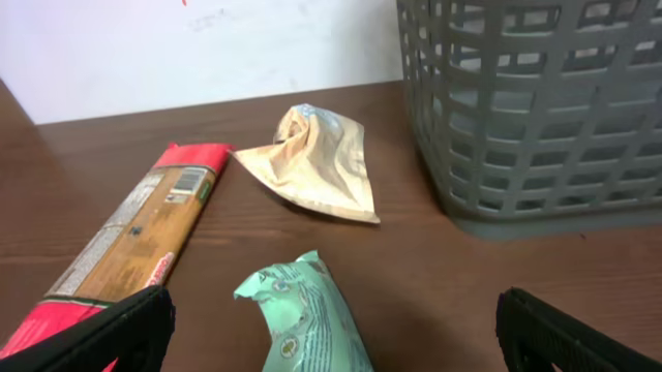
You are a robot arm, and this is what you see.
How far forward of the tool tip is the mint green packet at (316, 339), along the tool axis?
0.067 m
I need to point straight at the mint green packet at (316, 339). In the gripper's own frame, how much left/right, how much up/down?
Left: 0.010 m / down: 0.096 m
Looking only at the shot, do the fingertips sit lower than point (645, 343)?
No
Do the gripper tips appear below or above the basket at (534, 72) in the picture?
Below
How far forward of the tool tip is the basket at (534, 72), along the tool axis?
0.132 m
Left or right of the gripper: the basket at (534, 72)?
Right
